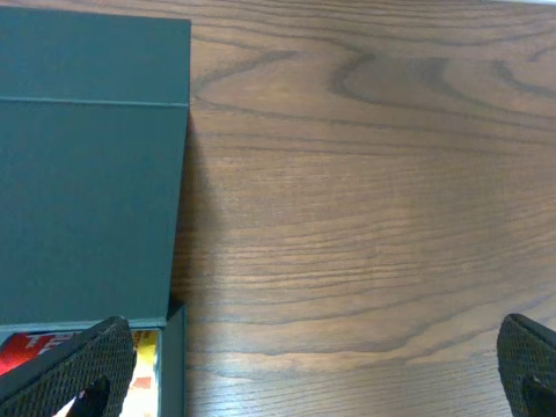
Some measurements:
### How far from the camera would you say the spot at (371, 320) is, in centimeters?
33.1cm.

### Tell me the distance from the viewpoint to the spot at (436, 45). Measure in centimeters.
35.4cm.

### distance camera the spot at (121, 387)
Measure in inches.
3.7in.

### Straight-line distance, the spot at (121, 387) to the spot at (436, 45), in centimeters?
38.2cm.

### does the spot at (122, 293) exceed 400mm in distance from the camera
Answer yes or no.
No.

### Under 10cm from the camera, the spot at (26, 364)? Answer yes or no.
Yes.

